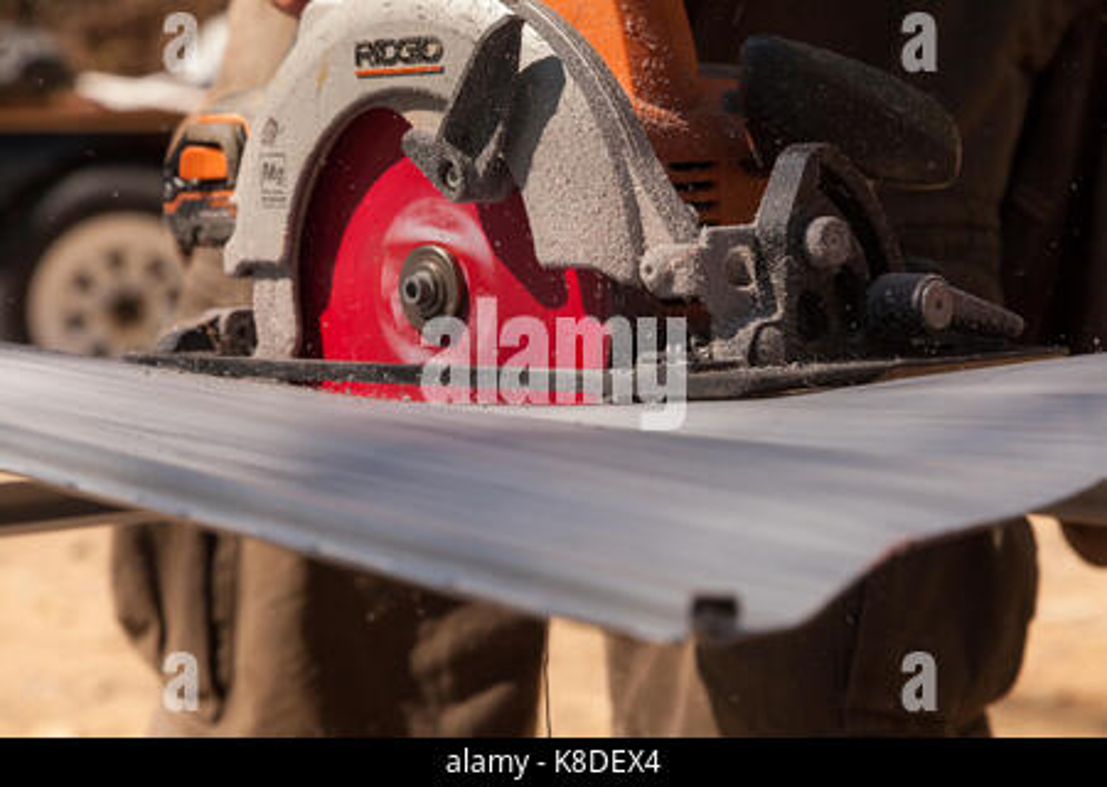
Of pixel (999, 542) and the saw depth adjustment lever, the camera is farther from pixel (999, 542).
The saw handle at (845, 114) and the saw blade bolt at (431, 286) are 22 cm apart.
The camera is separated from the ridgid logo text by 105 cm.
